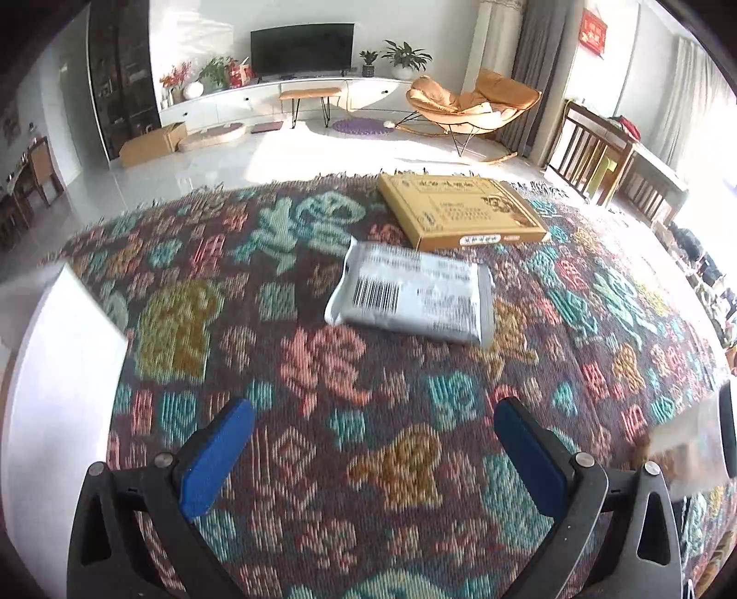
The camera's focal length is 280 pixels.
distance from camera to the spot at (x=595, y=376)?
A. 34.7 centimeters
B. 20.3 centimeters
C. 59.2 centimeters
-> B
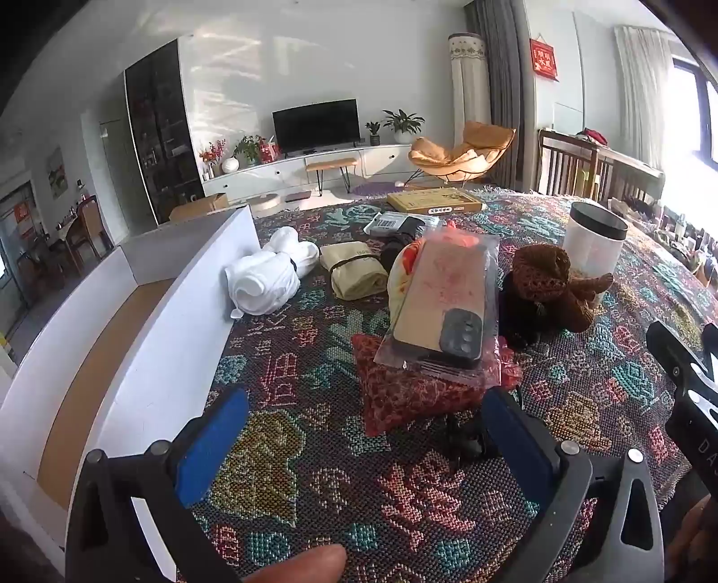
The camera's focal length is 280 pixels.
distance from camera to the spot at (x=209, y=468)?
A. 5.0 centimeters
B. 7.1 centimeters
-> B
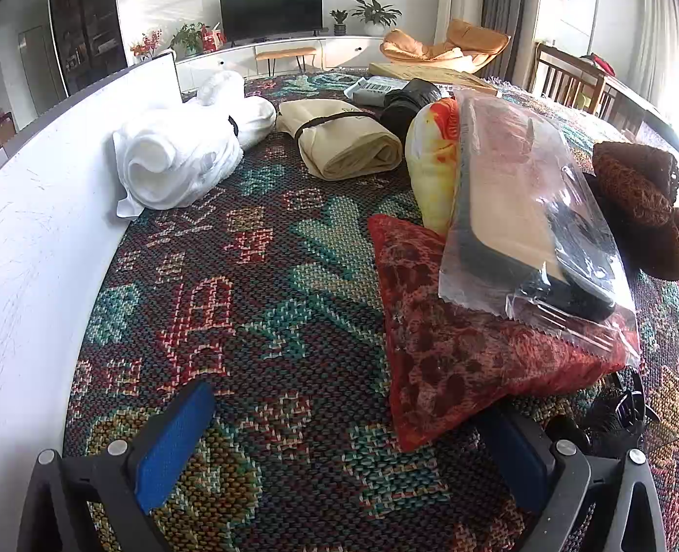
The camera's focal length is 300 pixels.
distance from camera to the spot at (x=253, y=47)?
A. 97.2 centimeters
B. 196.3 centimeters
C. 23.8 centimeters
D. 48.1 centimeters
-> B
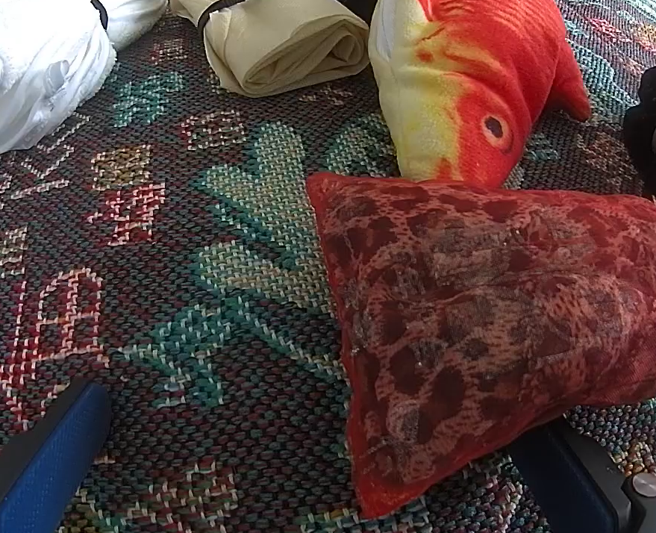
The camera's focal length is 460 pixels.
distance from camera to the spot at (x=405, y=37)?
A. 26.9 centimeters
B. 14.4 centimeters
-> B
